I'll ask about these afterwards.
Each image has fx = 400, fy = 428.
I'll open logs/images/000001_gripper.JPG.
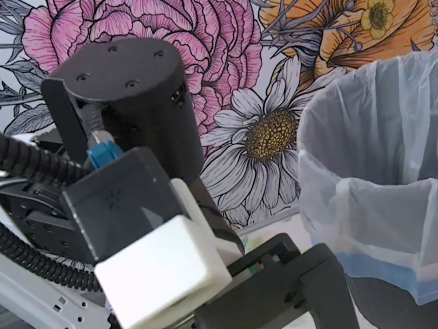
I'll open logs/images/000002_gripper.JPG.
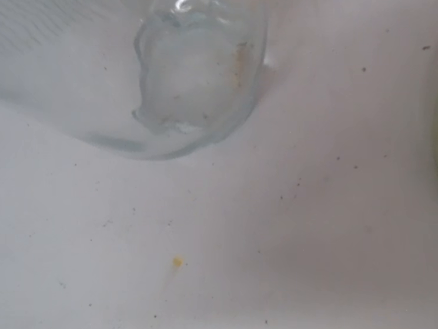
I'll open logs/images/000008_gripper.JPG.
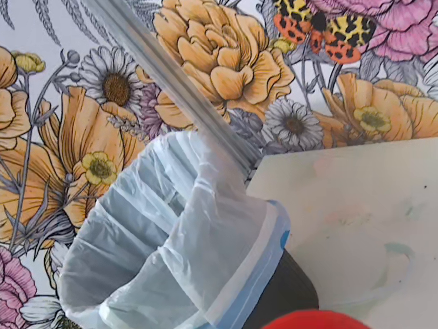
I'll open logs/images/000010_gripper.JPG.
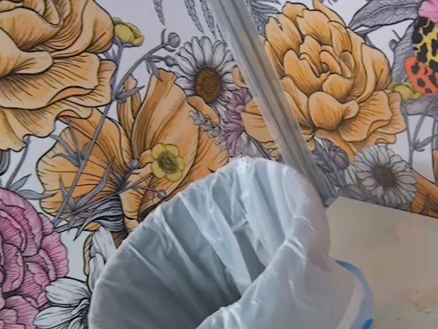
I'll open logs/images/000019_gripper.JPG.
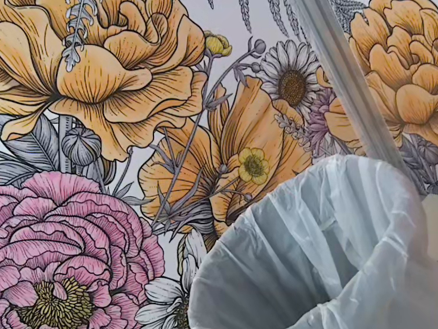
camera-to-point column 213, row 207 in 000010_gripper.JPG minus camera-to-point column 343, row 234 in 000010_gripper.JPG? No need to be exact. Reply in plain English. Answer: Just about -211 mm.
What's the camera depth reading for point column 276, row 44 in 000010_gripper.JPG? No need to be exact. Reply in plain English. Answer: Around 685 mm.
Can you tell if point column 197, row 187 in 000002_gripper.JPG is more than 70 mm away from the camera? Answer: Yep
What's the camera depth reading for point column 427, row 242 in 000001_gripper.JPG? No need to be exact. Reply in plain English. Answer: Looks like 313 mm.
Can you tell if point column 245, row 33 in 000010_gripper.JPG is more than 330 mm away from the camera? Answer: Yep
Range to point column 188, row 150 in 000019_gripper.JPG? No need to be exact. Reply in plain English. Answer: About 648 mm.
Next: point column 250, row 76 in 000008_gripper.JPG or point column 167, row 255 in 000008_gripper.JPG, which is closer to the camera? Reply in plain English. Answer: That's point column 167, row 255 in 000008_gripper.JPG.
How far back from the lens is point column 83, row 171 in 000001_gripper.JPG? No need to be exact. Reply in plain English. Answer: Approximately 144 mm.
